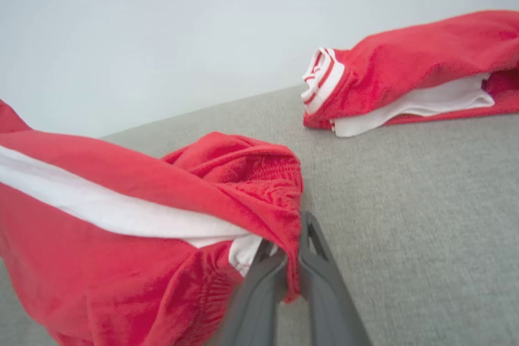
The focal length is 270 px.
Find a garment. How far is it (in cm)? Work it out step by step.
Pixel: (496, 43)
Edge pixels: (437, 21), (449, 118)
Size in the image = sqrt((449 - 437)^2 + (118 - 21)^2) = 98 px
Physical size: about 7.5 cm
Distance = focal length * physical size / size in the image = 270 * 7.5 / 98 = 20.7 cm
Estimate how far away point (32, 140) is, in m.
0.154
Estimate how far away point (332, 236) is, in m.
0.161
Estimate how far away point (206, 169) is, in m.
0.142
